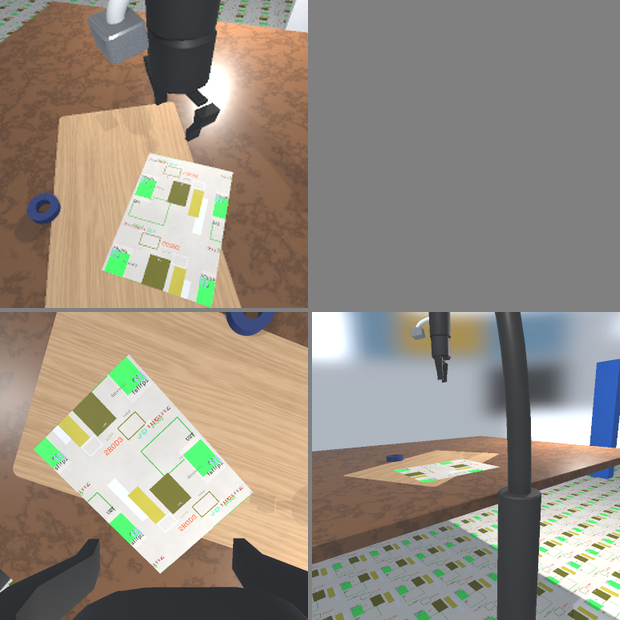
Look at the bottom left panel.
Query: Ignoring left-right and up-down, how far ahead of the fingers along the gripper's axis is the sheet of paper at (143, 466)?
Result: 28.5 cm more.
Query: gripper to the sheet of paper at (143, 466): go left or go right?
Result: Easy: left.
